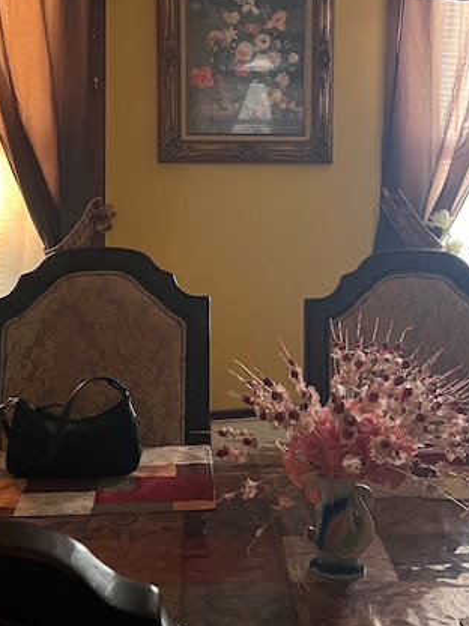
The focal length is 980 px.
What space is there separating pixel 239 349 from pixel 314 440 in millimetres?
2016

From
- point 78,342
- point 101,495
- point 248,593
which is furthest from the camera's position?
point 78,342

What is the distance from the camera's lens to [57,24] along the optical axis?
317 cm

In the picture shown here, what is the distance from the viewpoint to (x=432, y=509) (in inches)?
68.3

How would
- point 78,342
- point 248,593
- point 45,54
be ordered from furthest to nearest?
point 45,54
point 78,342
point 248,593

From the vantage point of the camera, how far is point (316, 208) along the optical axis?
11.1 ft

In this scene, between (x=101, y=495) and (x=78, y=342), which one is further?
(x=78, y=342)

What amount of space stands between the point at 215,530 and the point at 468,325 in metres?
0.91

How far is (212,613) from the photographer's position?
1.38m

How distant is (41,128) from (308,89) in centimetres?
90

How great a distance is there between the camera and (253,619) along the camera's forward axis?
4.48 ft

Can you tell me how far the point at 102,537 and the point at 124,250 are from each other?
2.73 feet

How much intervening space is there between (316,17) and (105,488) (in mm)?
1991

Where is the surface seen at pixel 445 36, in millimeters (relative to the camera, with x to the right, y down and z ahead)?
(736, -960, 3315)

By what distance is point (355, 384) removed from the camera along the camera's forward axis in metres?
1.53

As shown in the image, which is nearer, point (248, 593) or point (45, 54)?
point (248, 593)

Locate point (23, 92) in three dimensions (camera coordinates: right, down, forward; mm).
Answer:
(-690, -720, 3187)

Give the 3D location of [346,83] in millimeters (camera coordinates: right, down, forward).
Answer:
(386, -792, 3317)

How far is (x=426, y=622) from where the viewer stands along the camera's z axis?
4.47 ft

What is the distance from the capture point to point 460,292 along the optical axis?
7.51 feet

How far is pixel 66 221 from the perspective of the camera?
3.28 m

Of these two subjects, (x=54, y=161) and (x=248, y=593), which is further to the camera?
(x=54, y=161)

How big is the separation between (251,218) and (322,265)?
11.9 inches
